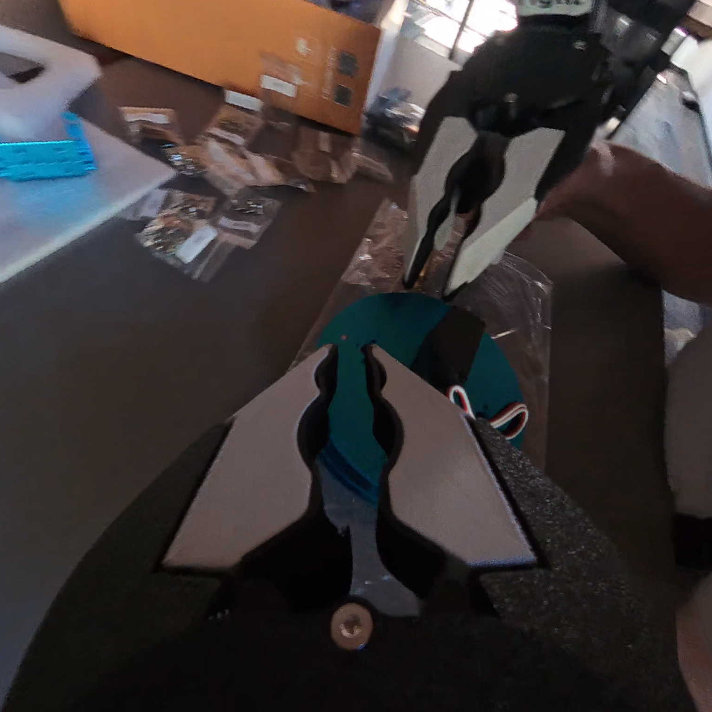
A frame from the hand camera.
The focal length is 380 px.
In this photo, of the spot at [621, 428] and the disc located at [394, 323], the one closer to the camera is the disc located at [394, 323].
Of the orange box located at [209, 22] and the spot at [106, 215], the one with the larger depth is the orange box located at [209, 22].
Seen from the camera, the spot at [172, 391] lies at a depth of 20.8 cm.
Taking depth into account, the disc located at [394, 323] and the orange box located at [209, 22] are 34.2 cm apart.
Of the spot at [296, 401] and the spot at [40, 160], the one farther from the camera is the spot at [40, 160].
Looking at the spot at [647, 472] and the spot at [25, 7], the camera sits closer to the spot at [647, 472].
